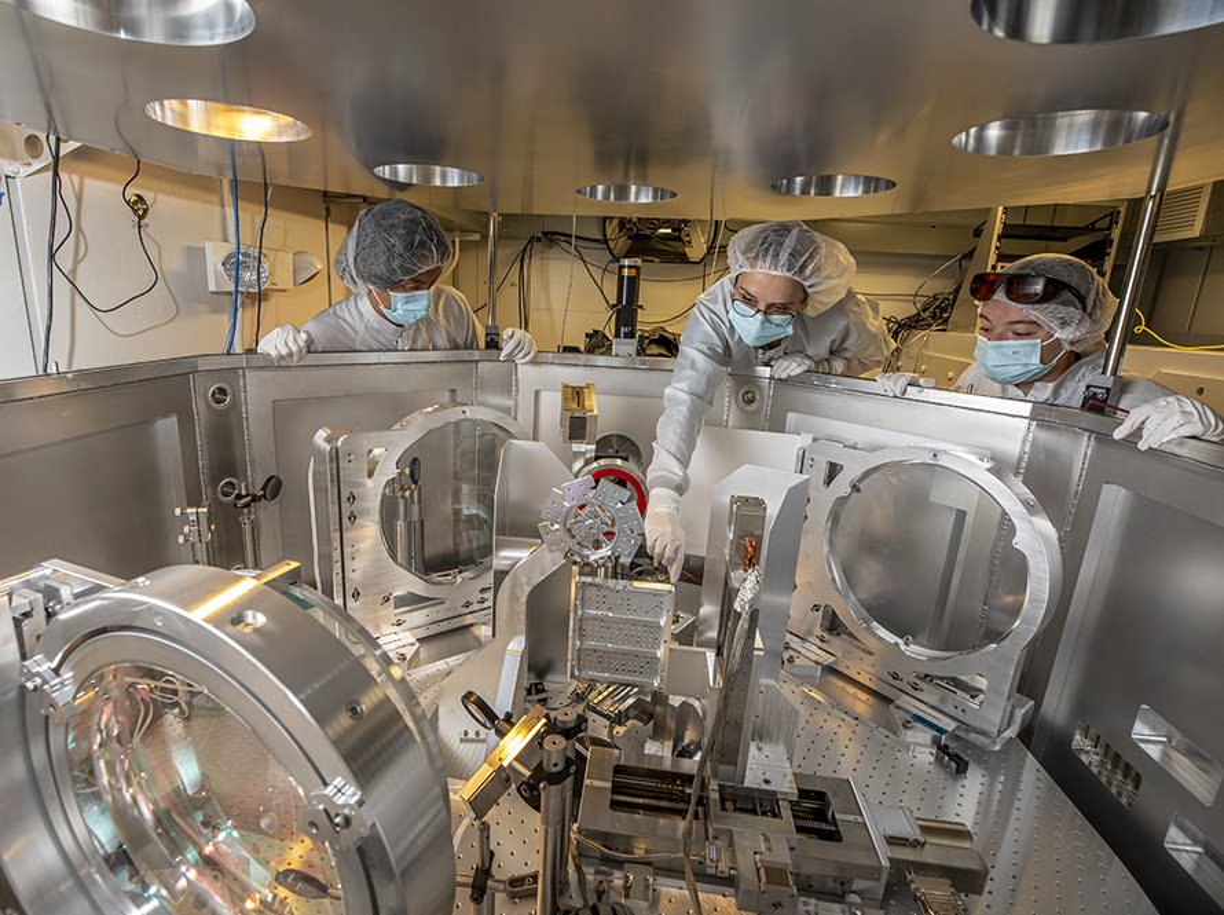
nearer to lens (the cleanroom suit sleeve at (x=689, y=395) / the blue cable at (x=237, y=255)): The cleanroom suit sleeve
